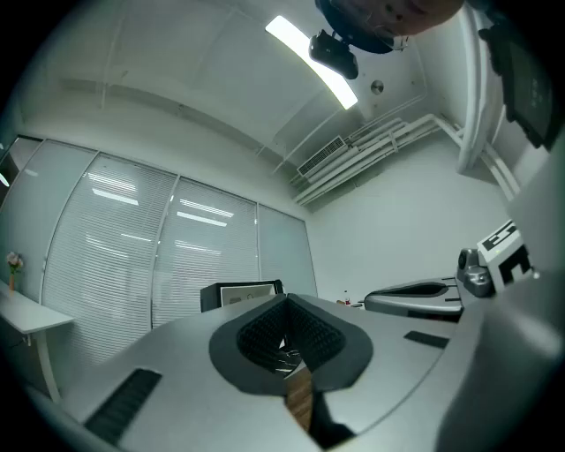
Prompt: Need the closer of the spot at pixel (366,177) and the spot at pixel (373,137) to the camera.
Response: The spot at pixel (373,137)

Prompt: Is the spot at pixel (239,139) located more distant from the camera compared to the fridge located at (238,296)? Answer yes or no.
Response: Yes

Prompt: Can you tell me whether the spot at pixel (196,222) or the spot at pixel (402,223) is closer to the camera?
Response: The spot at pixel (196,222)

